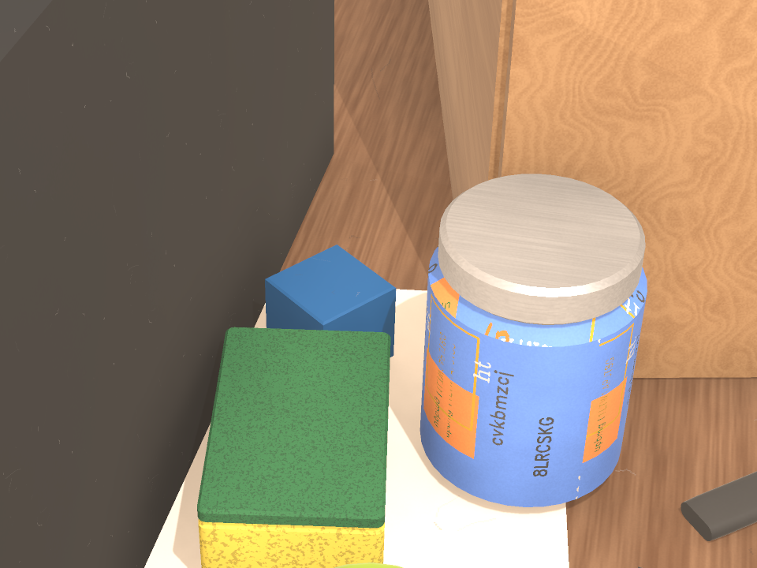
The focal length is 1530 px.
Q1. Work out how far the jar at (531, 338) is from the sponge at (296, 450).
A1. 8.7 cm

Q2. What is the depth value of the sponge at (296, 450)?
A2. 50.7 cm

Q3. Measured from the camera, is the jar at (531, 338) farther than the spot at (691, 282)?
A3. no

